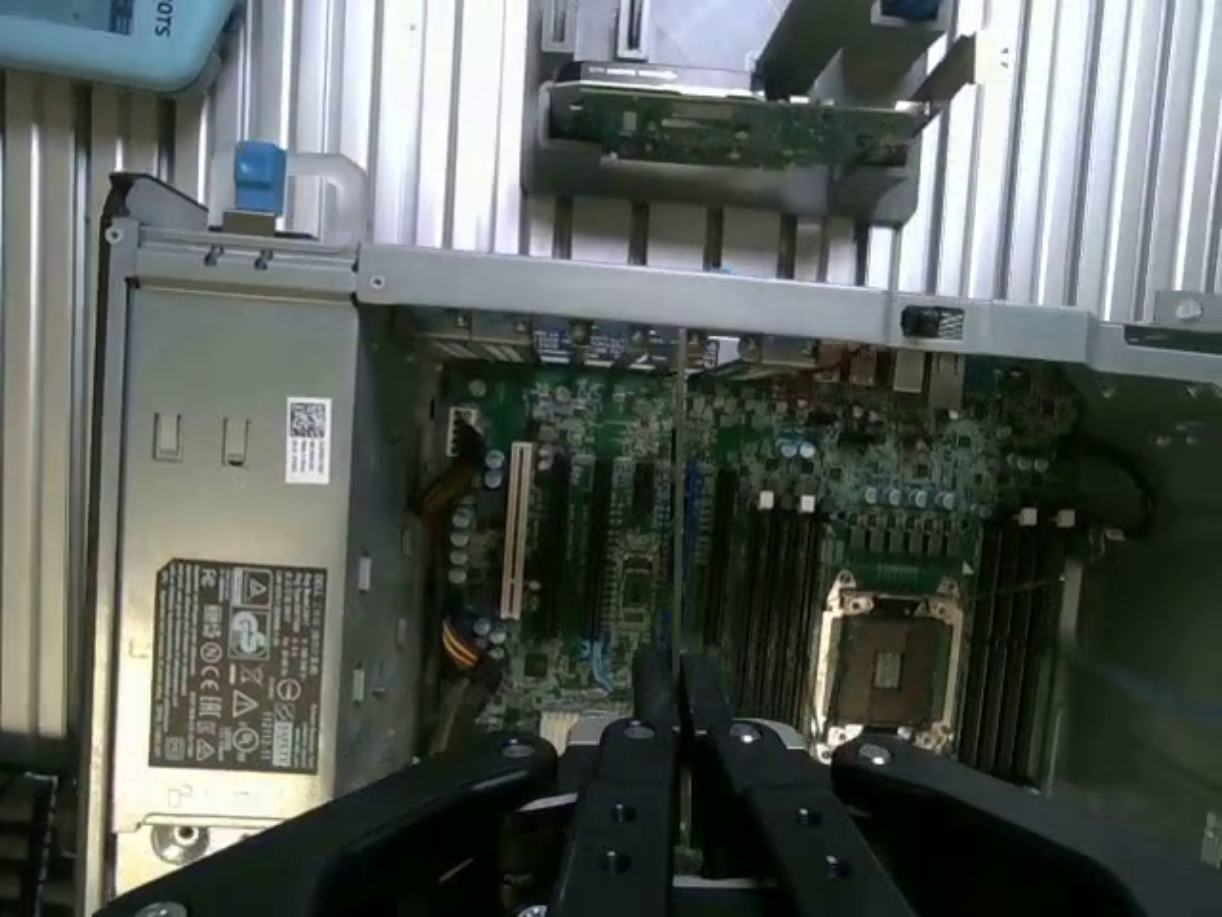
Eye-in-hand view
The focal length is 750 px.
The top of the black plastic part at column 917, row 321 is 170 millimeters above the table.
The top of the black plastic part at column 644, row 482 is 24 millimeters above the table.
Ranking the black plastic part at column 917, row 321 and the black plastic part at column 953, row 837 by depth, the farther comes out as the black plastic part at column 917, row 321.
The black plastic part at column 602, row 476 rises 25 millimeters from the table.
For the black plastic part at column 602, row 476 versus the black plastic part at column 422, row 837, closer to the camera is the black plastic part at column 422, row 837.
